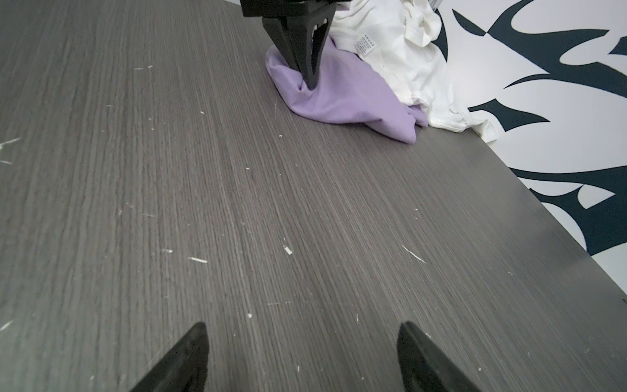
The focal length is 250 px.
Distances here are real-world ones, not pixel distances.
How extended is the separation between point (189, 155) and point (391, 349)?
0.624ft

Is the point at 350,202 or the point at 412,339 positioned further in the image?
the point at 350,202

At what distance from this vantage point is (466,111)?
50.5cm

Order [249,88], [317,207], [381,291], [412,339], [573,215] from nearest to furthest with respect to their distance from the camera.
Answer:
[412,339], [381,291], [317,207], [249,88], [573,215]

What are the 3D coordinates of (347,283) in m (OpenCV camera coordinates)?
(0.024, 0.058, 0.179)

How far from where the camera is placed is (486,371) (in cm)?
18.4

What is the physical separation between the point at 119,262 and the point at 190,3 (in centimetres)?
35.3

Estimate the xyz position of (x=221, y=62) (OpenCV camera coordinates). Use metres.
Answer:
(-0.106, -0.142, 0.279)

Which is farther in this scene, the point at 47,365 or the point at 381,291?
the point at 381,291

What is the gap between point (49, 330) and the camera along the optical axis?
10.5 centimetres

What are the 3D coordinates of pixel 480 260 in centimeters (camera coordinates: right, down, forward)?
(16.8, 6.0, 25.8)

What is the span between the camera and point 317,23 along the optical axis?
0.752 feet

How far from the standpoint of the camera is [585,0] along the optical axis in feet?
1.278

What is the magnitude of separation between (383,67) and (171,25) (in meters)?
0.301

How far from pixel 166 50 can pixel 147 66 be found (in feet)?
0.129

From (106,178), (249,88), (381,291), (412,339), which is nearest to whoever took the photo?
(412,339)

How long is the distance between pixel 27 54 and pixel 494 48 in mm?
666

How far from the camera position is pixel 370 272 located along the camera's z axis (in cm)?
19.2

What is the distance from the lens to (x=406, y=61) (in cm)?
41.6

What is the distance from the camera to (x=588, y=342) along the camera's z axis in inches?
9.90

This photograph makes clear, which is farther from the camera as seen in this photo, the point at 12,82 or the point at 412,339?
the point at 12,82

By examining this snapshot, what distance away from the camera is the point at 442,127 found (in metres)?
0.422
